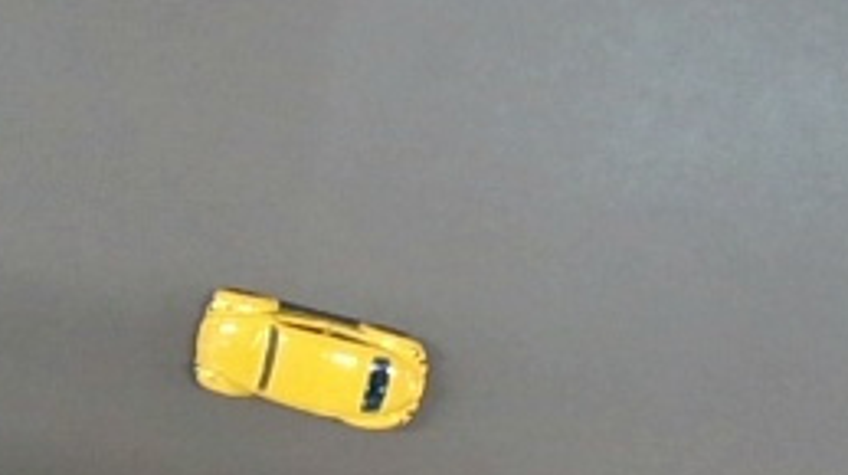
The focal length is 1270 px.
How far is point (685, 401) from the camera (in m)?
0.594
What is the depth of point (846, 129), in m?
0.572
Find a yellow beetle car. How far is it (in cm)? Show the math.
Position in the image: (325, 365)
Edge pixels: (197, 333), (420, 389)
Size in the image = √((420 − 197)² + (389 − 333)²) = 230 px
True size ≈ 10.2 cm
Distance = focal length × true size ÷ size in the image = 1270 × 10.2 ÷ 230 = 56.3 cm
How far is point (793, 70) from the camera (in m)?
0.568
